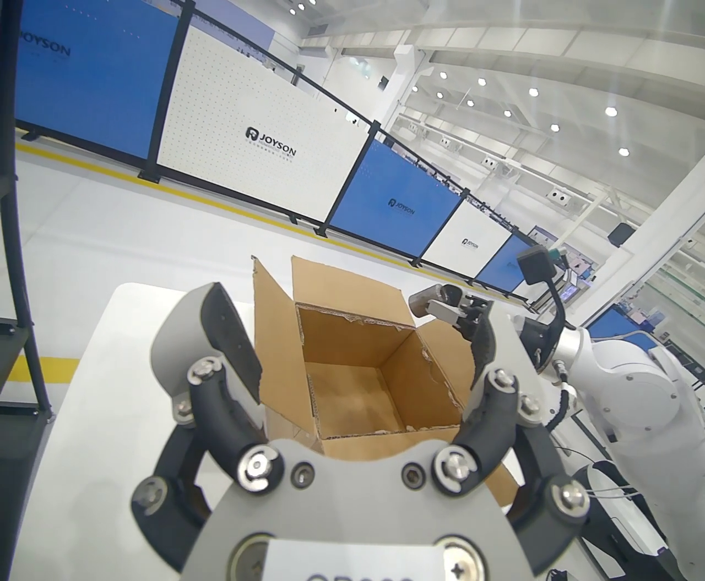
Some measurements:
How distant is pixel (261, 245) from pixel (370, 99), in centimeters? 598.6 cm
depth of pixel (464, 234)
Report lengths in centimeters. 358.5 cm
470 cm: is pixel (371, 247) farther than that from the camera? no
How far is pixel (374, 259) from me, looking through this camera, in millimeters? 3014 mm
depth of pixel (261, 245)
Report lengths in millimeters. 2028 mm
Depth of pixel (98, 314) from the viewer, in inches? 39.9 in
